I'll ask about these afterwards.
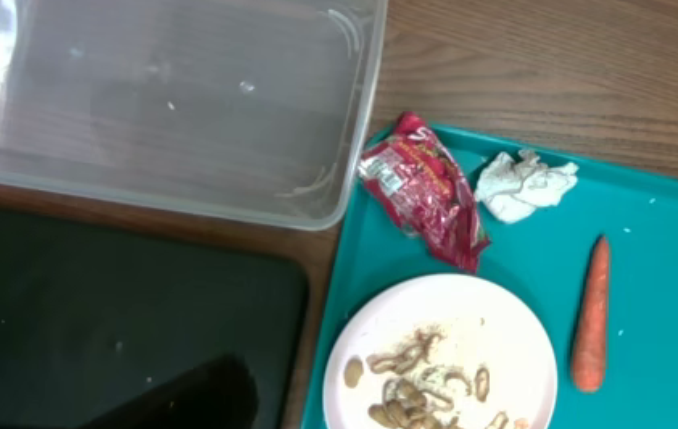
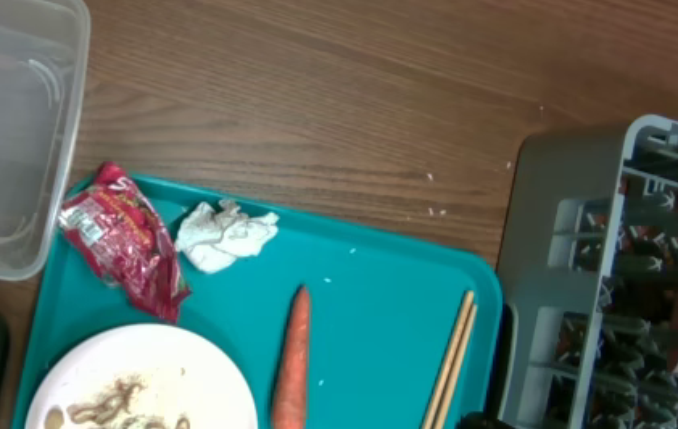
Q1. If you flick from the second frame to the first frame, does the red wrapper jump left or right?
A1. Right

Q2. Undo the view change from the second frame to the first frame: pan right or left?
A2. Right

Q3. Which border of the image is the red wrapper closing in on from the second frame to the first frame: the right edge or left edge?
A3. Right edge

